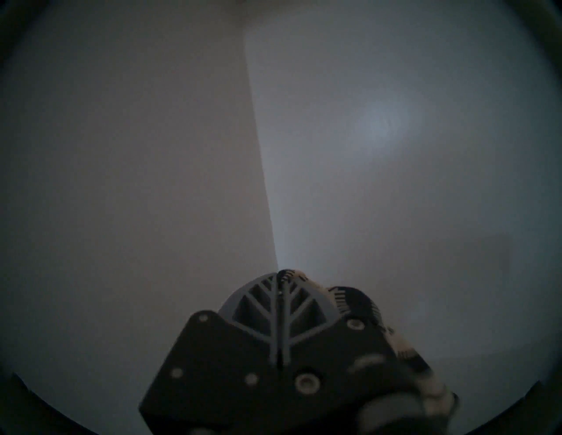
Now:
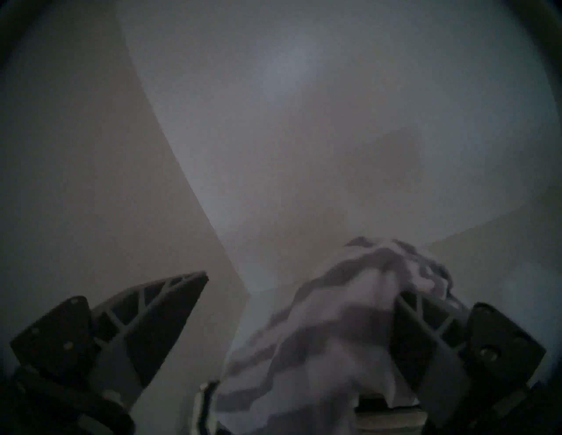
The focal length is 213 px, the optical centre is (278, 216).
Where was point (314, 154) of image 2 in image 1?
[405, 239]
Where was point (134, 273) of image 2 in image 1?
[207, 308]
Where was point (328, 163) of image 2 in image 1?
[417, 252]
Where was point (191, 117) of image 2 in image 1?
[294, 173]
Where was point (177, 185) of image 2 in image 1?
[263, 229]
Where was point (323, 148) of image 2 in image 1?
[416, 236]
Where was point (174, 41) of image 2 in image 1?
[296, 99]
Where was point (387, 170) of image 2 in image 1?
[474, 275]
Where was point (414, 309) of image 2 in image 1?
on the gripper
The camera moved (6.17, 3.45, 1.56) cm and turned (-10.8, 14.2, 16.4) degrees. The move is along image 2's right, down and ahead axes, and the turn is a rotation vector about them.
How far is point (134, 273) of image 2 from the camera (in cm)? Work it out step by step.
In image 1: (207, 308)
Lens distortion: too large to triangulate
Depth by eye ~ 28.1 cm
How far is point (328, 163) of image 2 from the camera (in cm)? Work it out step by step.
In image 1: (417, 252)
Lens distortion: too large to triangulate
Depth by eye ~ 42.2 cm
